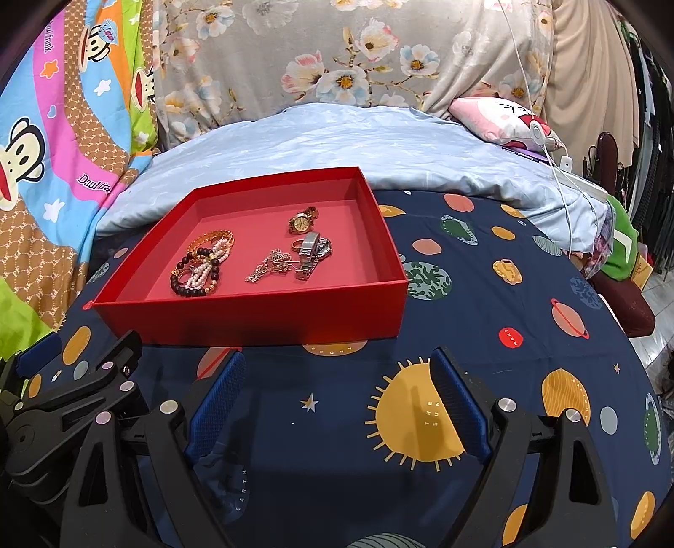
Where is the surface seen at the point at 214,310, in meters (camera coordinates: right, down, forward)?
(-0.075, 0.016, 0.145)

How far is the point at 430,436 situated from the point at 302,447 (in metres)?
0.071

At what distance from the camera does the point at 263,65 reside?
735mm

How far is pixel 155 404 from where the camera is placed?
13.4 cm

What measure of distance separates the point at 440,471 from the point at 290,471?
0.261 feet

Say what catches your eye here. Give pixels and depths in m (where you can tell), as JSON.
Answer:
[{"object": "black bead bracelet", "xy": [186, 291]}, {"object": "pearl bracelet", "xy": [211, 263]}, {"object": "silver necklace", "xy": [268, 263]}, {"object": "silver watch", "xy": [310, 250], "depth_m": 0.223}, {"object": "pink plush", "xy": [501, 117], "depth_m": 0.632}, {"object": "shallow red box", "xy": [252, 320], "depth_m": 0.153}]

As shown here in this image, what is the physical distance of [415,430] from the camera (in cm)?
12.4

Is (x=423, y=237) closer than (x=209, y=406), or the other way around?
(x=209, y=406)

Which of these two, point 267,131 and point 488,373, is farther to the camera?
point 267,131

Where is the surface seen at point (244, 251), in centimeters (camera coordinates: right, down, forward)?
(-10.1, -3.5, 26.7)

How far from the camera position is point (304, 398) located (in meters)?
0.144

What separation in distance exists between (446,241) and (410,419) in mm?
197

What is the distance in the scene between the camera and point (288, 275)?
9.11 inches

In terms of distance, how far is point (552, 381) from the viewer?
0.129 metres

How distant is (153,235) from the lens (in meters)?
0.231

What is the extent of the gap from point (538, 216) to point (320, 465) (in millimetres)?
495

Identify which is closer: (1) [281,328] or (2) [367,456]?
(2) [367,456]

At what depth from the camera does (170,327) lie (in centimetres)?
15.5
